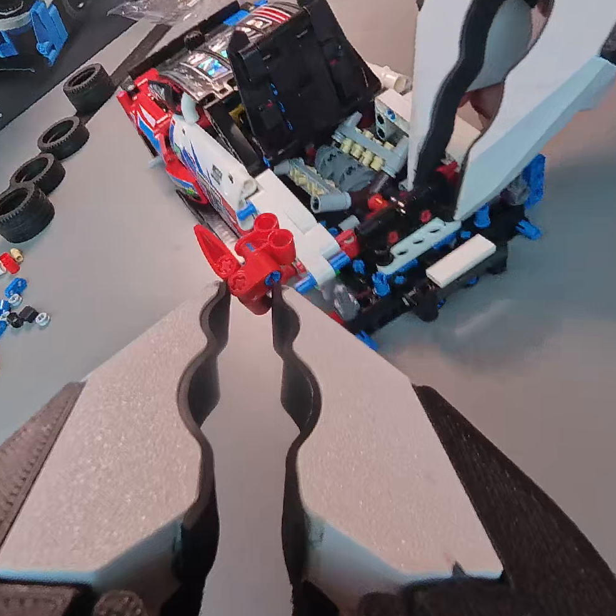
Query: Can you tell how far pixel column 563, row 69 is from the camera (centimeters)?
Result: About 16.7 centimeters
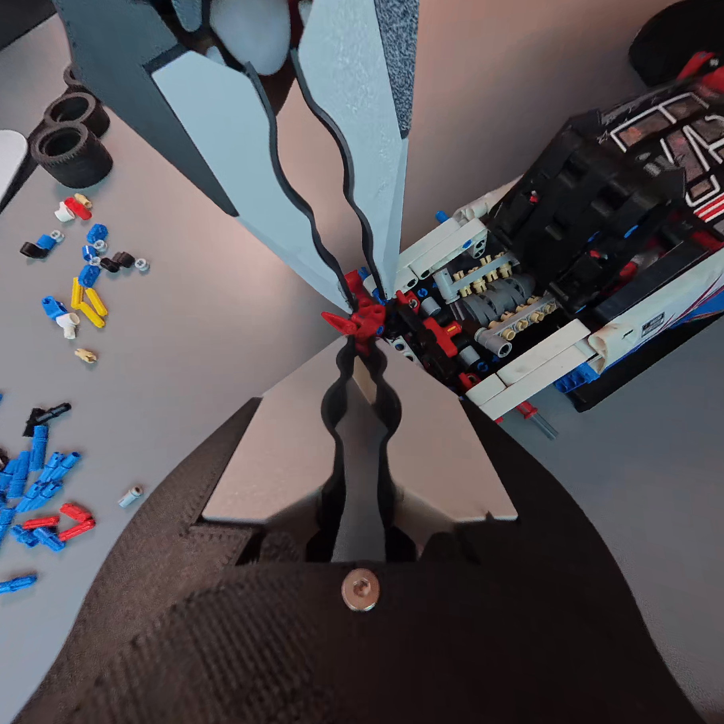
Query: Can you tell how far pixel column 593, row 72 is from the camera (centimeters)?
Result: About 25.5 centimeters
